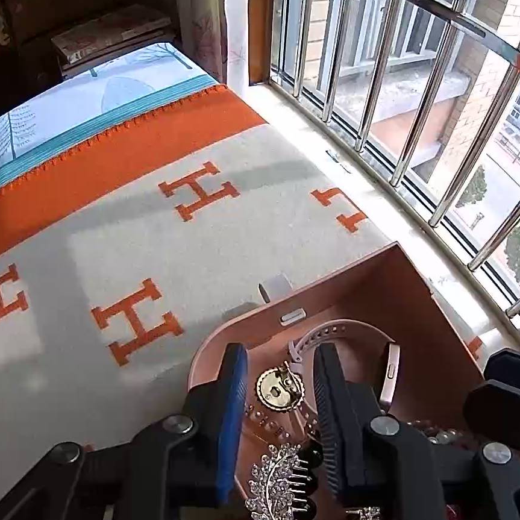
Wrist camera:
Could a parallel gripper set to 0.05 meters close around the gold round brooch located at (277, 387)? yes
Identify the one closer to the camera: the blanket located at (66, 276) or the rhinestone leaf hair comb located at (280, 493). Pretty sure it's the rhinestone leaf hair comb.
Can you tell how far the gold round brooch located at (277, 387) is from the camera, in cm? Depth: 18.3 centimeters.
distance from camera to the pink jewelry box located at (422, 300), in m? Looks like 0.186 meters.
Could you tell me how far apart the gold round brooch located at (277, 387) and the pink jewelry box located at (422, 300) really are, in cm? It comes to 8.9 centimeters.
